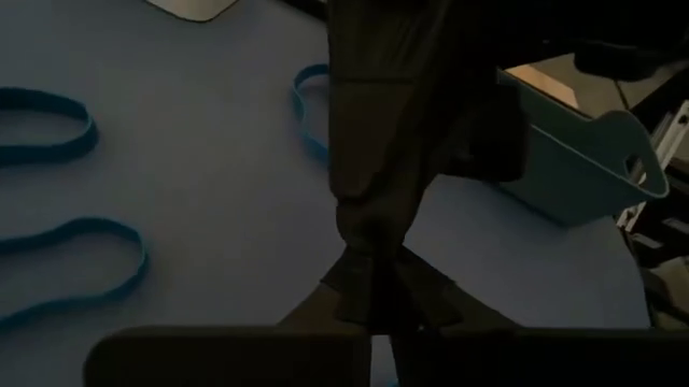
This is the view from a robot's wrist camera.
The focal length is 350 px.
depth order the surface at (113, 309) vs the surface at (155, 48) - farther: the surface at (155, 48)
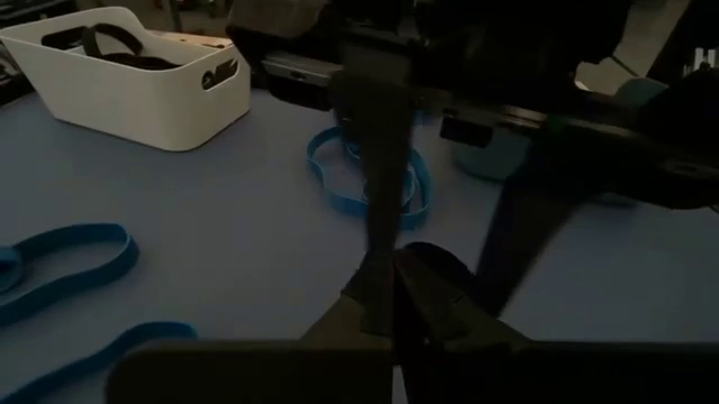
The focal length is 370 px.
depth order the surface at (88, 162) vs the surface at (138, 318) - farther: the surface at (88, 162)
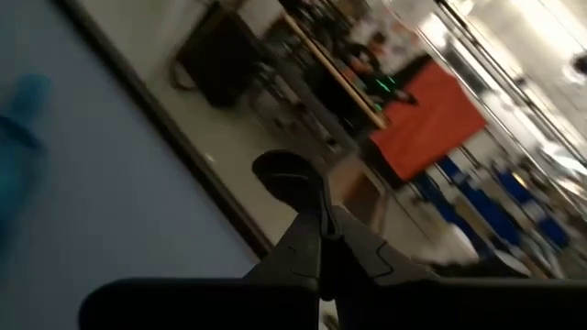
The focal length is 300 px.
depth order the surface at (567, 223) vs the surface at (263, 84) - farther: the surface at (567, 223)
